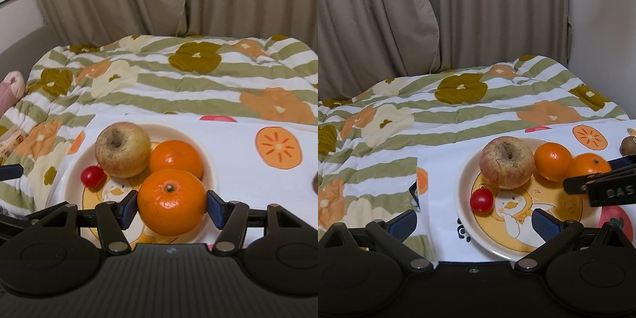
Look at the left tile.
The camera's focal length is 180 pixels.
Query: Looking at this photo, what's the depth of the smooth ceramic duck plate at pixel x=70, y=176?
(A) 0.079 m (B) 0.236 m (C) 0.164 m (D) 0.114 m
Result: B
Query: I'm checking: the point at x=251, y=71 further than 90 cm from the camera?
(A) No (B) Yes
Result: A
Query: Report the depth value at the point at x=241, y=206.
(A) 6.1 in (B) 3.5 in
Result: B
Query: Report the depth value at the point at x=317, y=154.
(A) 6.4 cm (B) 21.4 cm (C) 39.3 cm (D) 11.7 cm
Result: B
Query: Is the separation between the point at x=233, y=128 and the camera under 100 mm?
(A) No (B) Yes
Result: A
